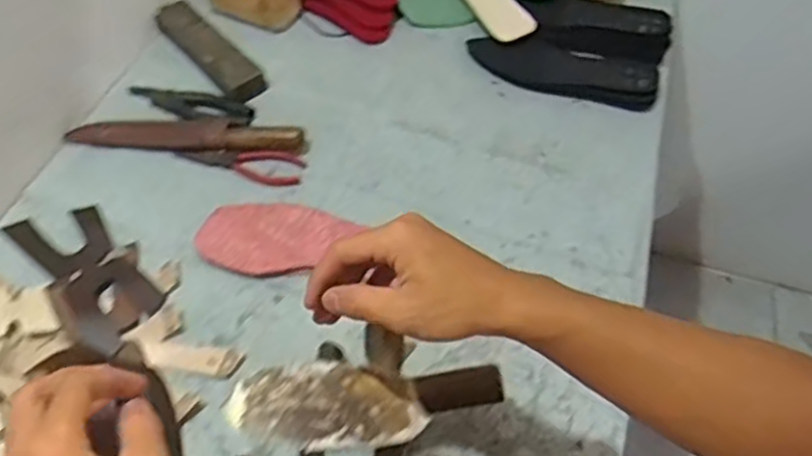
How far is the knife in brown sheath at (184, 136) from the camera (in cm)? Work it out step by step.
Edge pixels: (66, 134), (304, 136)
Actual size parallel to the image plane ≈ 28.2 cm
Apparent size = √((304 − 66)² + (136 − 134)²) = 238 px
Focal length ≈ 740 px
Distance from the camera = focal length × actual size / apparent size = 740 × 28.2 / 238 = 87.7 cm
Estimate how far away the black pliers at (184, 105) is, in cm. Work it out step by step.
Edge pixels: (132, 95), (250, 105)
Actual size parallel to the image plane ≈ 14.3 cm
Apparent size = √((250 − 132)² + (105 − 95)²) = 118 px
Distance from the camera = focal length × actual size / apparent size = 740 × 14.3 / 118 = 89.7 cm
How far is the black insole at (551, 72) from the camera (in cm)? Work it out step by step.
Edge pixels: (467, 45), (657, 94)
Actual size parallel to the image plane ≈ 26.1 cm
Apparent size = √((657 − 467)² + (94 − 45)²) = 196 px
Distance from the camera = focal length × actual size / apparent size = 740 × 26.1 / 196 = 98.5 cm
